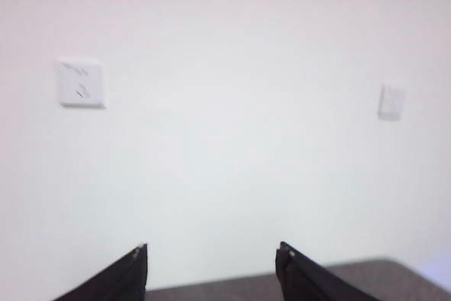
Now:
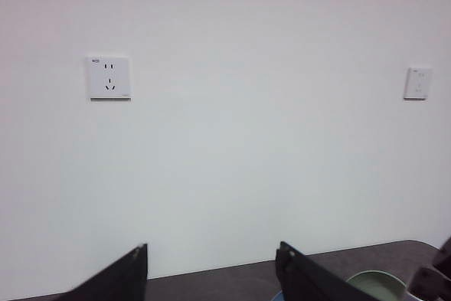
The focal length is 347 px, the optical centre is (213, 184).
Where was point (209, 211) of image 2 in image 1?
[183, 224]
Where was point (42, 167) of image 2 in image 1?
[7, 174]
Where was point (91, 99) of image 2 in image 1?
[63, 105]
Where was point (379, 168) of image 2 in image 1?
[354, 185]
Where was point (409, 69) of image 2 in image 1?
[383, 87]
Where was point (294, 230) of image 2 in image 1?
[269, 245]
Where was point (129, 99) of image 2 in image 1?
[104, 106]
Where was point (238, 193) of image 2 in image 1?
[214, 206]
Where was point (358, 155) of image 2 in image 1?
[334, 172]
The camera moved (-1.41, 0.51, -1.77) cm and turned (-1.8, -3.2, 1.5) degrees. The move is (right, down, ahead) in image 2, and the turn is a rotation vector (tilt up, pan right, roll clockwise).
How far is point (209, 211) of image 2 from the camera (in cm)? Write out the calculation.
Same point in image 1: (183, 224)
Lens distortion: small
Corrected for the turn = (183, 224) rotated by (1.8, 3.2, -1.5) degrees = (203, 213)
Parallax in x = 203 − 209 = -6 px, too small to triangulate
Depth ≈ 92.5 cm
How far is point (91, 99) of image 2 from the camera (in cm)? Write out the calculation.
Same point in image 1: (63, 105)
Lens distortion: small
Corrected for the turn = (63, 105) rotated by (1.8, 3.2, -1.5) degrees = (82, 99)
Parallax in x = 82 − 91 = -9 px, too small to triangulate
Depth ≈ 76.4 cm
